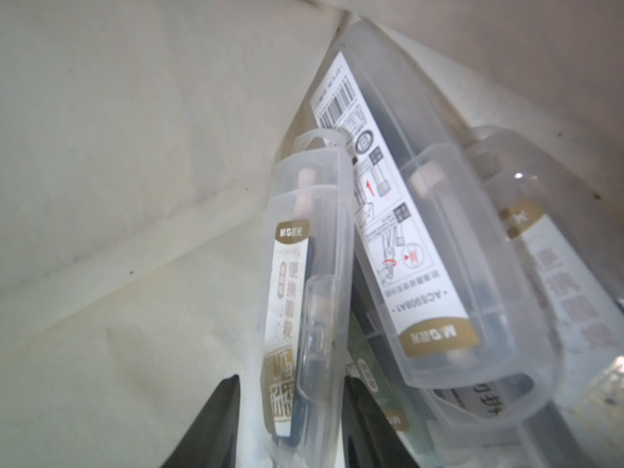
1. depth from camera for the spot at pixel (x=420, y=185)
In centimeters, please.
9.8 cm
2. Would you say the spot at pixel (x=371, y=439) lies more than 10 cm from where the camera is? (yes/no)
no
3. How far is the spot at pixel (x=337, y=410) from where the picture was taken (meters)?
0.094 m
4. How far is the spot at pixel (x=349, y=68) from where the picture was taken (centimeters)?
12.4 cm
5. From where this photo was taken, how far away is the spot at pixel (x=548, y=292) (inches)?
3.7 in
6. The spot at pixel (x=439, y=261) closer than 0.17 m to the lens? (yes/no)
yes
